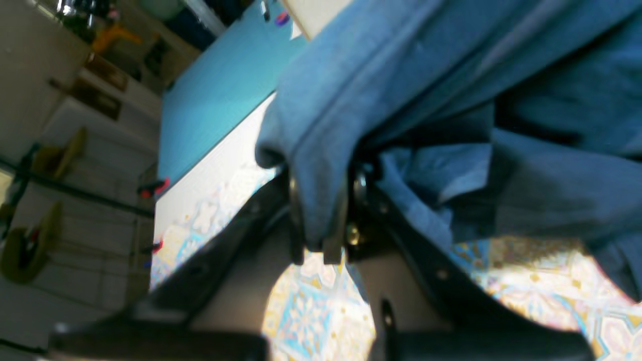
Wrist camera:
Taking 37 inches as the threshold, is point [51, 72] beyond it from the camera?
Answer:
yes
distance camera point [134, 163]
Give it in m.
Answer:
Close to 2.31 metres.
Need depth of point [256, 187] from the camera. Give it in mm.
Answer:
Depth: 600 millimetres.
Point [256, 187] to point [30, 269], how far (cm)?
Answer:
The distance is about 188 centimetres.
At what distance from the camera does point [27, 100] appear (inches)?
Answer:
75 inches, roughly.
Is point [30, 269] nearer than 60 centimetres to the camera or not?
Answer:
no
